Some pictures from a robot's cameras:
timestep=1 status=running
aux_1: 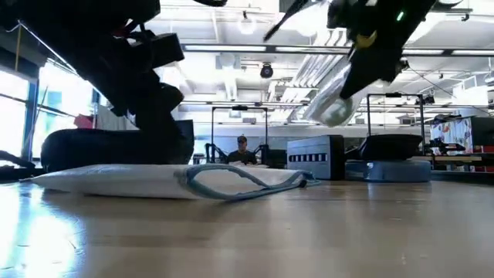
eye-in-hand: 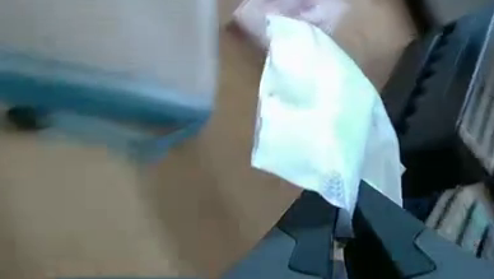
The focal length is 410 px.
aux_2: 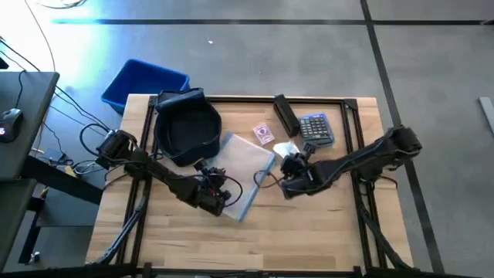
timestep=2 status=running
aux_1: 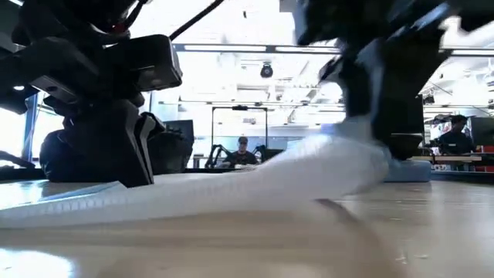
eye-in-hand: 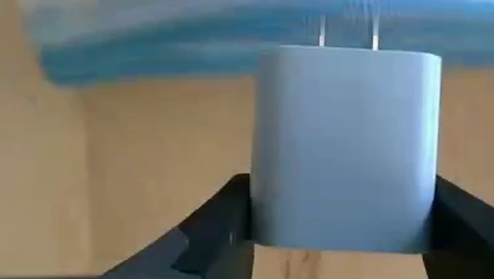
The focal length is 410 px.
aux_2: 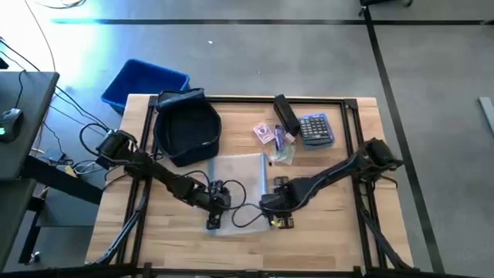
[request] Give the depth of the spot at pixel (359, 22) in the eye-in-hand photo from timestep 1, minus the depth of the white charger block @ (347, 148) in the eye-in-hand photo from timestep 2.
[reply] 27.8 cm
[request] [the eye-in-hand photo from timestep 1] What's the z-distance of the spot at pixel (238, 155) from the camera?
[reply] About 26.1 cm
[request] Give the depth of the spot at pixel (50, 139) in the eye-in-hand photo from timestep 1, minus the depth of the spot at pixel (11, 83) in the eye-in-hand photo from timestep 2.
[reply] 4.6 cm
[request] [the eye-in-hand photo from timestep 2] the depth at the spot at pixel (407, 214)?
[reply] About 7.8 cm
